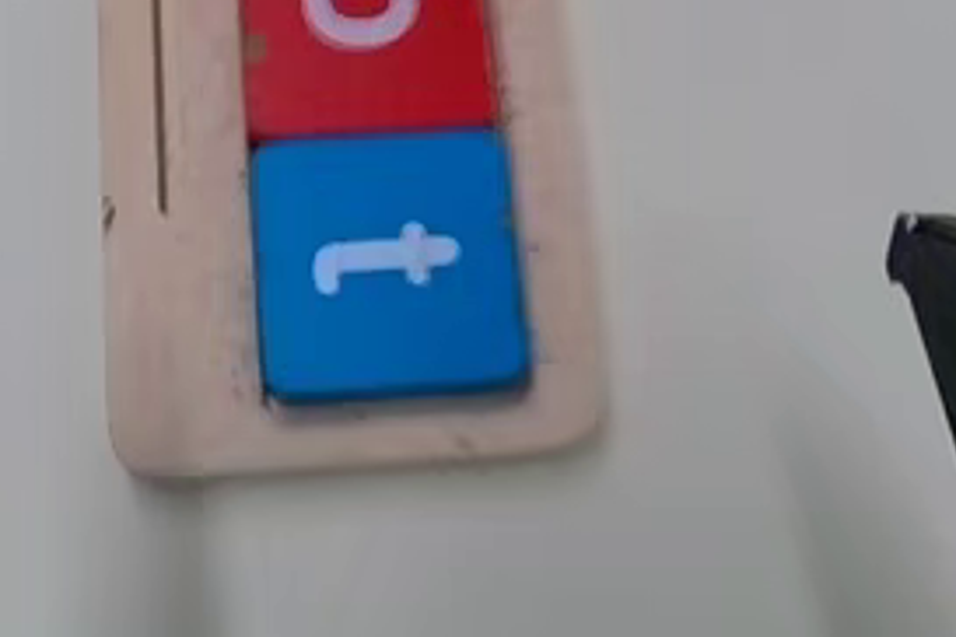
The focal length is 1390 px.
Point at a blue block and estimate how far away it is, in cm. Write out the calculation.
Location: (390, 295)
Opposite edges: (258, 275), (517, 257)
Size in pixels = √((517 − 258)² + (275 − 257)²) = 260 px
Actual size ≈ 3.2 cm
Distance = focal length × actual size / size in pixels = 1390 × 3.2 / 260 = 17.1 cm
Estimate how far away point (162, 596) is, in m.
0.165
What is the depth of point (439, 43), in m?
0.181
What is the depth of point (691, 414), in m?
0.171
